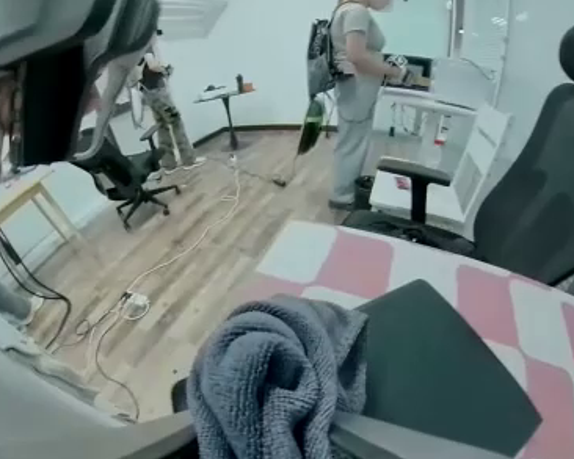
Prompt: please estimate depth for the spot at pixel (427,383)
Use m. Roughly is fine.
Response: ~0.12 metres

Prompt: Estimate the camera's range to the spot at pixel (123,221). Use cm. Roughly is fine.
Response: ~183 centimetres

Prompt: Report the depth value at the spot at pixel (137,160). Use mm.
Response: ~1806 millimetres

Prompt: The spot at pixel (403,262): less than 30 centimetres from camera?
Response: yes

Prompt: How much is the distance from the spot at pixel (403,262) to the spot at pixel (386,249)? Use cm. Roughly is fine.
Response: ~2 centimetres

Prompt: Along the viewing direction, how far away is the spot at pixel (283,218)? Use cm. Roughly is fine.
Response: ~172 centimetres

